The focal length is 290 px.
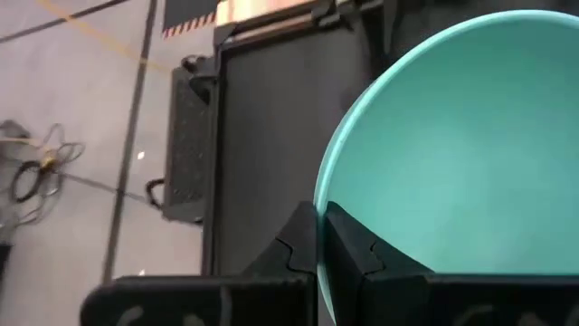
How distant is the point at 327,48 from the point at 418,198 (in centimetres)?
52.0

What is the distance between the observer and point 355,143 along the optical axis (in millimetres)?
120

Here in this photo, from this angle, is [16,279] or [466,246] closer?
[466,246]

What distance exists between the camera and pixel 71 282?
66.82 inches

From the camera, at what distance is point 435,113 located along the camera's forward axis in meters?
0.13

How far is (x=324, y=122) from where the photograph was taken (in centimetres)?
54.4

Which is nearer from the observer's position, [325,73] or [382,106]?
[382,106]

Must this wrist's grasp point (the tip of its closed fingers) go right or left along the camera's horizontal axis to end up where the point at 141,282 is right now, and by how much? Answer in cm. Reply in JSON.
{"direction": "left", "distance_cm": 2.8}

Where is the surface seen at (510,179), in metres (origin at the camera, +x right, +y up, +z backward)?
(0.109, -0.007, -0.144)

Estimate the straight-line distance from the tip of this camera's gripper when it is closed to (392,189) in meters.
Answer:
0.05

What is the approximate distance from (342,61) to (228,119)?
26.0 cm

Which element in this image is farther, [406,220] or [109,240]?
[109,240]

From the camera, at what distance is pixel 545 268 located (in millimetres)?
140

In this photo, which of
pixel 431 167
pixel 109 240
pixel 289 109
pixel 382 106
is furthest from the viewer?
pixel 109 240

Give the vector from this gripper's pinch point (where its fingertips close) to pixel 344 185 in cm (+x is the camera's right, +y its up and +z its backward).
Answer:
(1.2, 1.1, -1.3)

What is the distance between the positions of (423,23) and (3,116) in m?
3.21

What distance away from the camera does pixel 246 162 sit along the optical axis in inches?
22.34

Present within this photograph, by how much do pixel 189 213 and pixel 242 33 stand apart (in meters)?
0.62

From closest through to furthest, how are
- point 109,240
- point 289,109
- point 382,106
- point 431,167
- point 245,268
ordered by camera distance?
point 382,106 → point 431,167 → point 245,268 → point 289,109 → point 109,240

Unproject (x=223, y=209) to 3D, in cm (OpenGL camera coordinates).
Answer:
(-12.9, -8.2, -54.9)

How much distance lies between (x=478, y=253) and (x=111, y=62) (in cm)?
263.1

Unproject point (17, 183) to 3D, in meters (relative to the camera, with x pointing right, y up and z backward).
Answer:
(-2.010, -0.130, -2.124)

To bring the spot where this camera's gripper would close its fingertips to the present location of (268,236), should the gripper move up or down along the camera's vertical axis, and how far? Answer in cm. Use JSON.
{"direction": "down", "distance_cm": 10.4}

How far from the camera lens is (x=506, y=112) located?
13.4 cm

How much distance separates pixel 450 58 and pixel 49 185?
2.61m

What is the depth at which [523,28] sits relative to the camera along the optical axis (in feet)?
0.35

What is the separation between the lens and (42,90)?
92.15 inches
